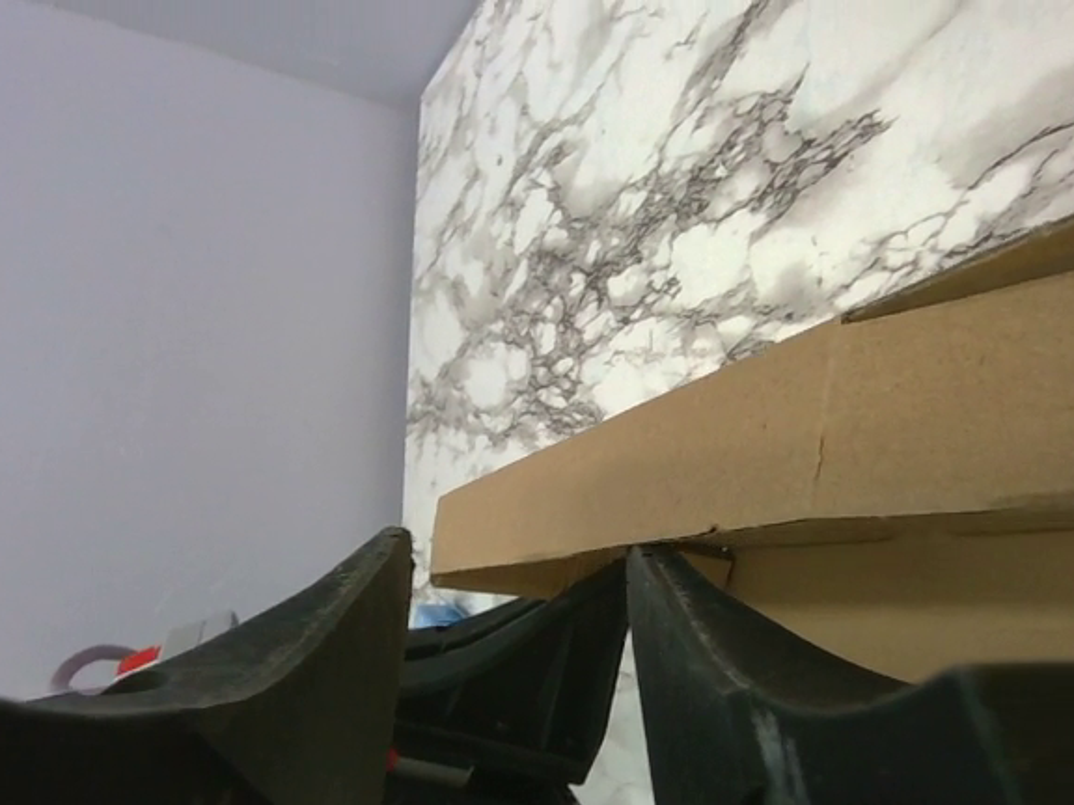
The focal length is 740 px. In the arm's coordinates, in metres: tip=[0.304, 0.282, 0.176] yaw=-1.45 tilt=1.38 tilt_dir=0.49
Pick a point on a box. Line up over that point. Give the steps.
Box: pixel (908, 479)
Going straight down, the gripper lands at: (986, 579)
Gap right in the image ≈ 0.068 m, after correcting for the viewing angle (in raw pixels, the point is left of the landing spot)
Gap up in the image ≈ 0.003 m
Image right, in the arm's axes = (cos(yaw), sin(yaw)) = (cos(-1.45), sin(-1.45)) = (0.121, -0.993)
Image up, in the arm's axes = (-sin(yaw), cos(yaw)) = (0.993, 0.121)
Move = gap right · image right + gap up · image up = 0.068 · (0.121, -0.993) + 0.003 · (0.993, 0.121) = (0.011, -0.067) m
Target = tip + move = (0.304, 0.282) + (0.011, -0.067) = (0.315, 0.215) m
Distance to move = √(0.011² + (-0.067)²) = 0.068 m
Lined up before moving (within 0.02 m)? 0.068 ≥ 0.02, so no
